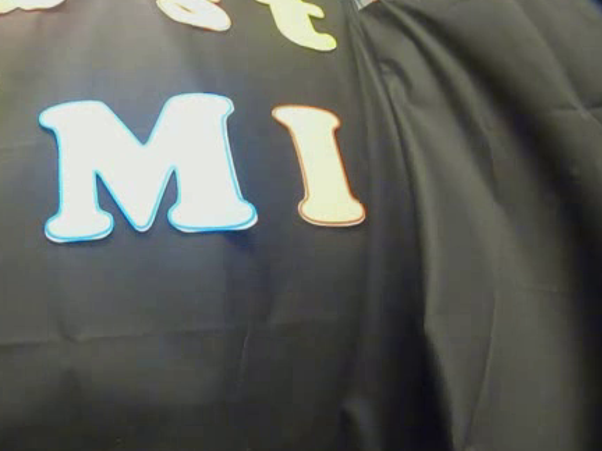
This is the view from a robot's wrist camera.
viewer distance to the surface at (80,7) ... 32.6 in
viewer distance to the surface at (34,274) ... 24.7 in
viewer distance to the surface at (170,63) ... 33.6 in
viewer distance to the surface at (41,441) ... 21.6 in
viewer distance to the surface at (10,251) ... 24.5 in
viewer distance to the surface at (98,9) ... 33.0 in
